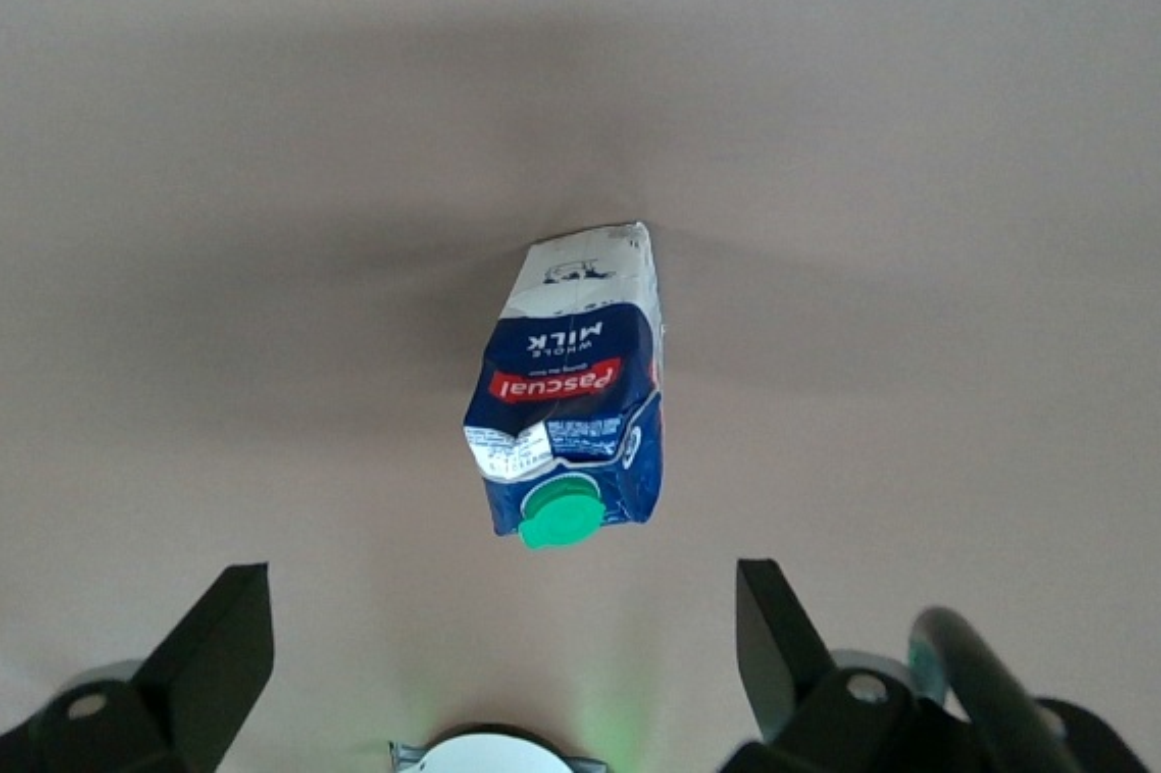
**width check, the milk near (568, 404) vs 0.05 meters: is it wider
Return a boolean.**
true

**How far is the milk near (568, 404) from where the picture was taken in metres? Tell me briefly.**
From the lens, the milk near (568, 404) is about 0.315 meters away.

